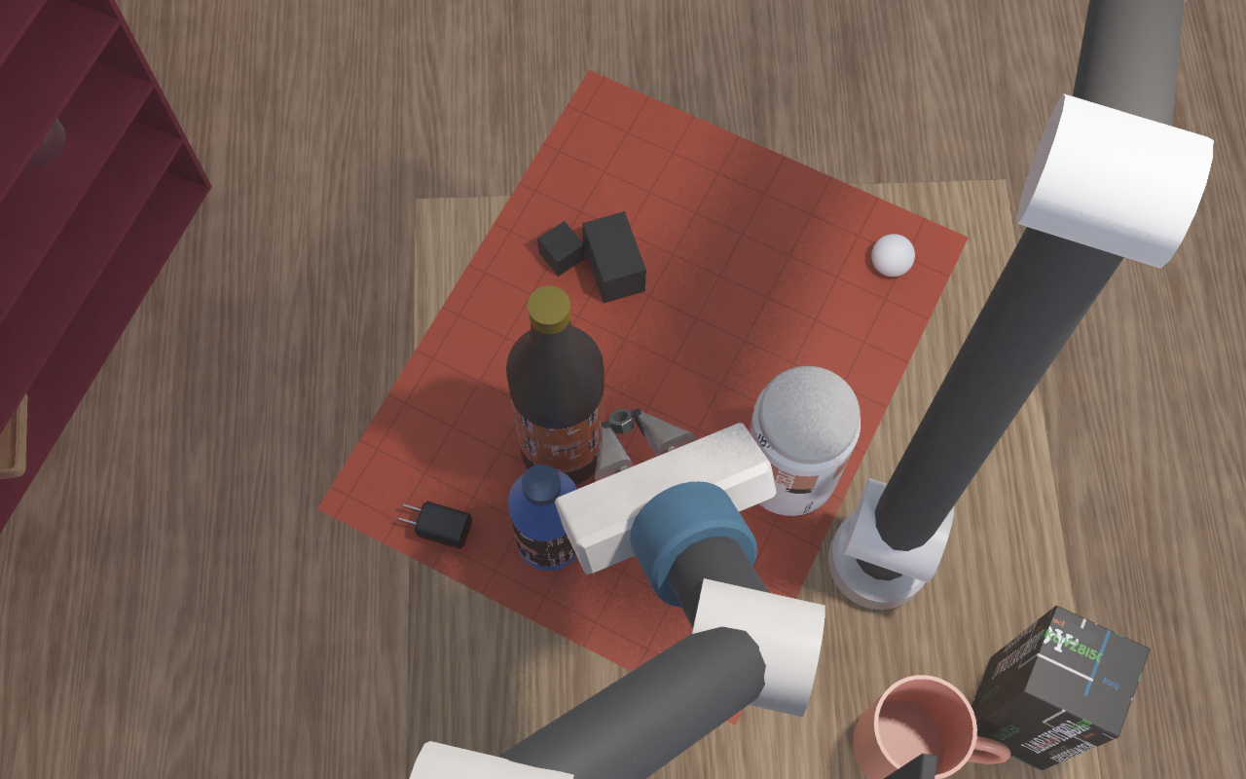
Looking at the box located at x=614, y=257 and the surface at x=1105, y=21, the one further back is the box located at x=614, y=257.
Looking at the mug located at x=921, y=728 and the surface at x=163, y=625, the one further back is the surface at x=163, y=625.
Looking at the surface at x=765, y=449 and the block located at x=561, y=248, the one further back is the block located at x=561, y=248.
